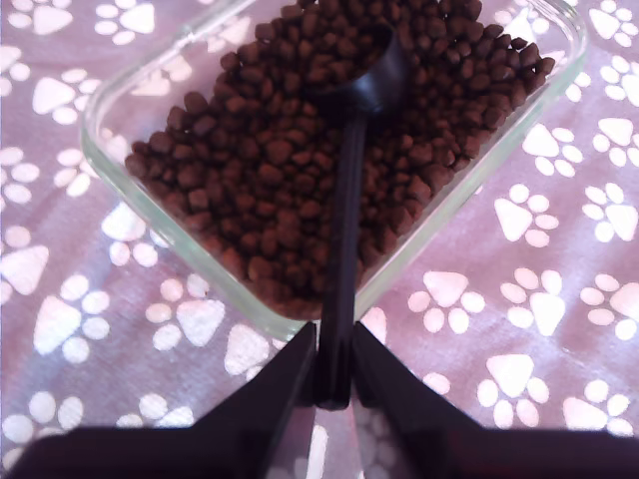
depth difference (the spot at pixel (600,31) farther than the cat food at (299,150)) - 88mm.
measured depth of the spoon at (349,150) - 168mm.
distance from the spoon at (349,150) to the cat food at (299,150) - 27mm.
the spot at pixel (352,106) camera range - 180mm.
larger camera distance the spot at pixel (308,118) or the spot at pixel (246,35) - The spot at pixel (246,35).
